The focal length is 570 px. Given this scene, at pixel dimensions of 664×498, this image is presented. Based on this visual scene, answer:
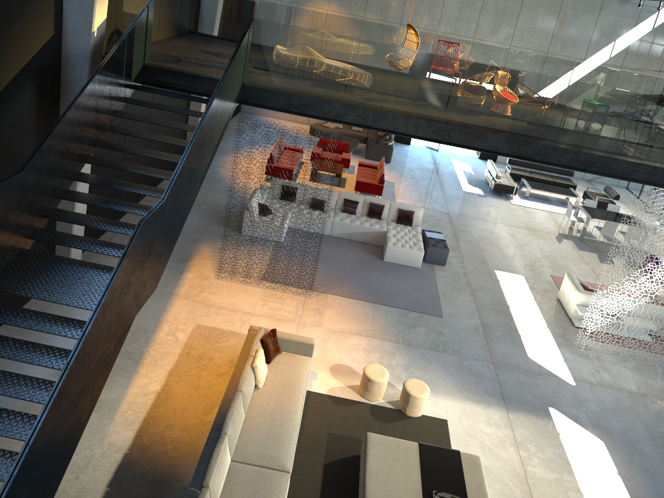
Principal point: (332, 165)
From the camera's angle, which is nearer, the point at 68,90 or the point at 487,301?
the point at 68,90

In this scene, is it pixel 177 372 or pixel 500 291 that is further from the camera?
pixel 500 291

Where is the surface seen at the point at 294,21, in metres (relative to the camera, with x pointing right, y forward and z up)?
(-1.97, 30.00, 7.63)

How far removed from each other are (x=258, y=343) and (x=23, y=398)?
3286 mm

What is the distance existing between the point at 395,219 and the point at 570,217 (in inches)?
230

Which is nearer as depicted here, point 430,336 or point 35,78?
point 35,78

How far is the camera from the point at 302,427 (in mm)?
7777

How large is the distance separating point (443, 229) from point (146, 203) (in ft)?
25.2

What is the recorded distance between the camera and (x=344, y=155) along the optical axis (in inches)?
718

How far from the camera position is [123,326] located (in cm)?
613

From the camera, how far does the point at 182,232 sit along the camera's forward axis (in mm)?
12456

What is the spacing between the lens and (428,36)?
27.1 meters

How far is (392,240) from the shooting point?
13.0m

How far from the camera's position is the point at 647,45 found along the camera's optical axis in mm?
20986

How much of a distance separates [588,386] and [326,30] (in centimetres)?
2268

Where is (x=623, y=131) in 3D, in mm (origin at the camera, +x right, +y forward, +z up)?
(6239, 12179, 726)

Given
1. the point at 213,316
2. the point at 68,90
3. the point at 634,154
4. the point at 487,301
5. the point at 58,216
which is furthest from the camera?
the point at 487,301

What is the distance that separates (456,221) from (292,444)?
10.0 m

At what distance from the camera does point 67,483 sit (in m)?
6.39

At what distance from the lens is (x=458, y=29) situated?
21389 millimetres

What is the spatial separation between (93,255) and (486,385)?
297 inches

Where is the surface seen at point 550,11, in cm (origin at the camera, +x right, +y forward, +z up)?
(802, 2091, 568)

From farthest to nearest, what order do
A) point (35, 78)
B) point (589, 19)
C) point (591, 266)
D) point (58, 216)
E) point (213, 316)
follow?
point (589, 19) > point (591, 266) > point (213, 316) > point (35, 78) > point (58, 216)
